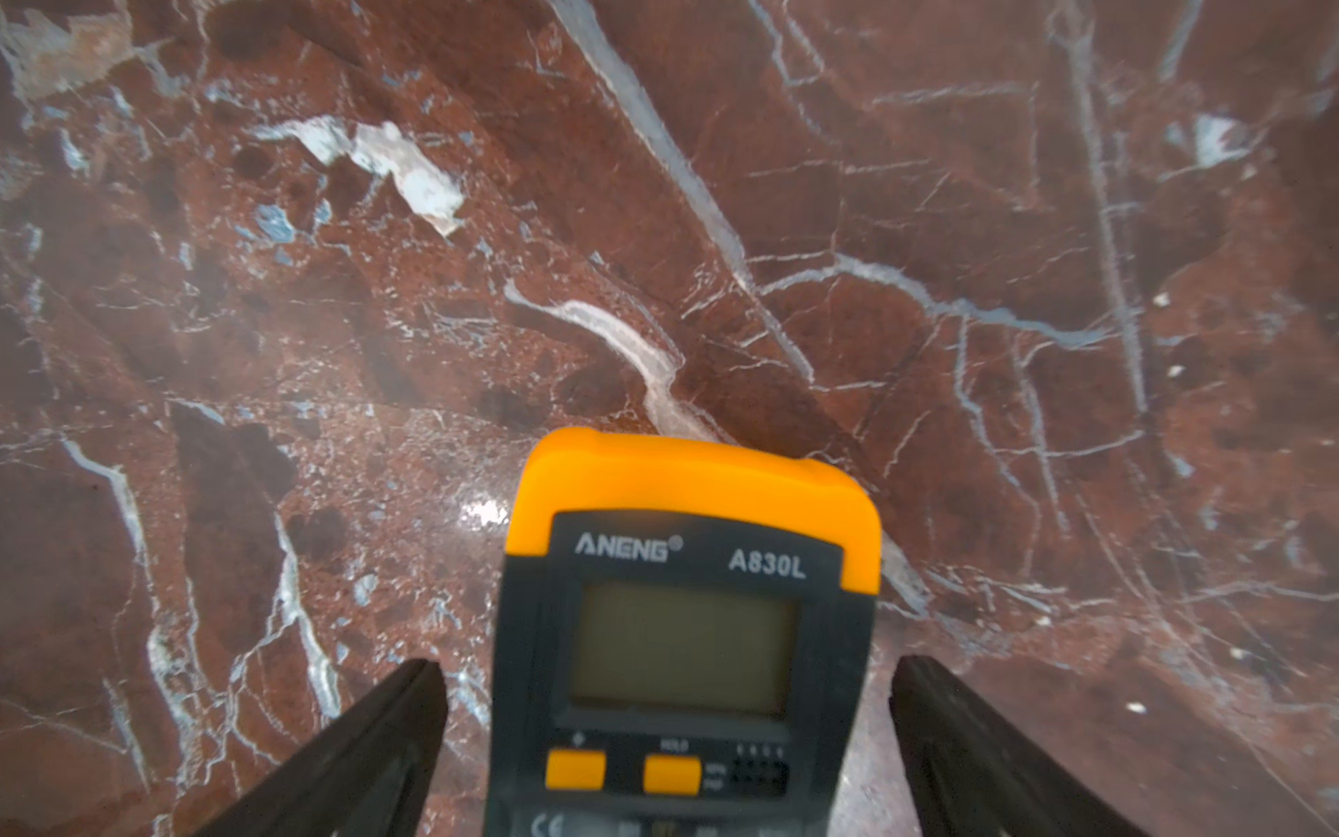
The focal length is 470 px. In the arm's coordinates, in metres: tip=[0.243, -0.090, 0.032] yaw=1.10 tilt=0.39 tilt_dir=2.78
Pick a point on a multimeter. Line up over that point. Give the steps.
Multimeter: at (684, 616)
Where the gripper would land: (667, 681)
Offset right in the image: about 0.003 m
Offset up in the image: about 0.017 m
Image right, in the arm's axes = (cos(yaw), sin(yaw)) = (cos(1.10), sin(1.10)) = (0.454, 0.891)
Image up, in the arm's axes = (-sin(yaw), cos(yaw)) = (-0.891, 0.454)
Move = offset right * image right + offset up * image up = 0.003 * (0.454, 0.891) + 0.017 * (-0.891, 0.454) = (-0.014, 0.010) m
Target = tip + move = (0.243, -0.090) + (-0.014, 0.010) = (0.229, -0.080) m
Length of the move = sqrt((-0.014)^2 + 0.010^2) = 0.017 m
Already lined up (within 0.02 m)? 0.017 < 0.02, so yes
